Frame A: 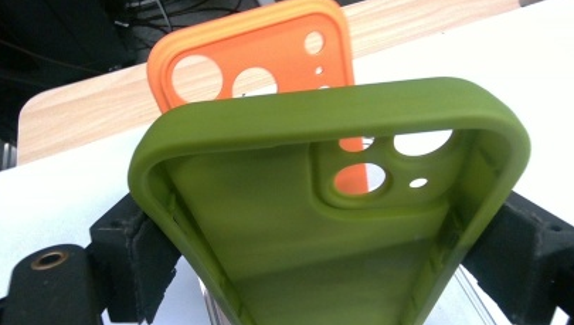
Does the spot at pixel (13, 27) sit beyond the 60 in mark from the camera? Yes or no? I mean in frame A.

No

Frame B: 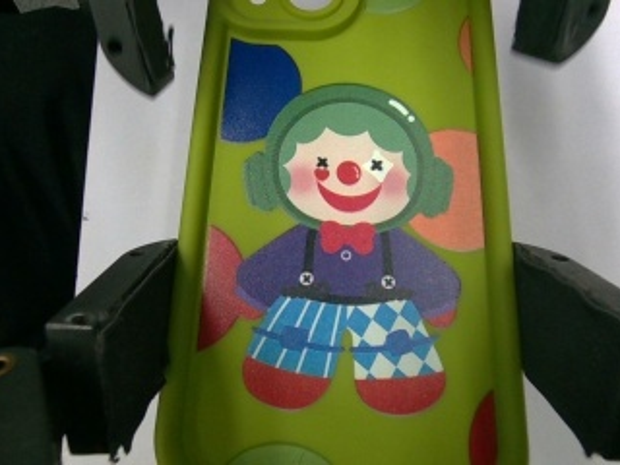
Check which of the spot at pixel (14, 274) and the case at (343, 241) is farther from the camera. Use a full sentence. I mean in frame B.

As for the spot at pixel (14, 274) and the case at (343, 241), the farther away is the spot at pixel (14, 274).

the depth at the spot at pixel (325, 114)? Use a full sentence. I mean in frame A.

From the lens, the spot at pixel (325, 114) is about 2.2 in away.

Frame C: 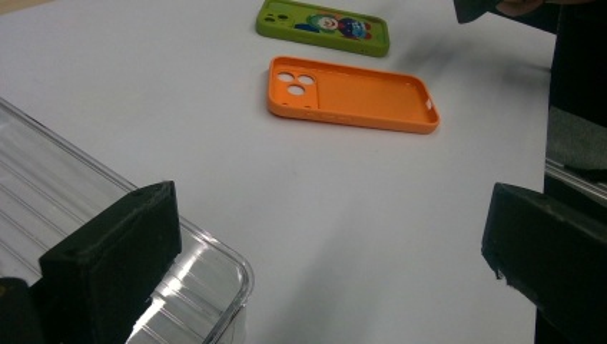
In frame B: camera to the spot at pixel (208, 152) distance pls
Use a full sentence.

The spot at pixel (208, 152) is at a depth of 3.8 in.

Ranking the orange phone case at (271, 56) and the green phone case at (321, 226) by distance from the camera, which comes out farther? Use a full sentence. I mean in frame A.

Of the two, the orange phone case at (271, 56) and the green phone case at (321, 226), the farther is the orange phone case.

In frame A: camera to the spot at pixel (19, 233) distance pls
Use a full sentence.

Measured from the camera, the spot at pixel (19, 233) is 8.6 in away.

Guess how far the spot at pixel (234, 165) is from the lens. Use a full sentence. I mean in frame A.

Relative to the camera, the spot at pixel (234, 165) sits at a depth of 2.6 in.

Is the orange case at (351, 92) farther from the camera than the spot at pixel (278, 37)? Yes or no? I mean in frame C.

No

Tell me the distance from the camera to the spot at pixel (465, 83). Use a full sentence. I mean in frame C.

Looking through the camera, the spot at pixel (465, 83) is about 13.4 in away.

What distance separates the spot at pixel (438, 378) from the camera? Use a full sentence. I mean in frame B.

The range from the camera to the spot at pixel (438, 378) is 3.4 in.

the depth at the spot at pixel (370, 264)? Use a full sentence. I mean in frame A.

In camera coordinates, the spot at pixel (370, 264) has a depth of 3.6 in.

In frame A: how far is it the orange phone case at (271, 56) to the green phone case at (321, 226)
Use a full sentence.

Measured point to point, the orange phone case at (271, 56) and the green phone case at (321, 226) are 2.5 in apart.

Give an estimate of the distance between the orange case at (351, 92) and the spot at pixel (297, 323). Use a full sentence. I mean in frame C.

Measured point to point, the orange case at (351, 92) and the spot at pixel (297, 323) are 8.3 in apart.

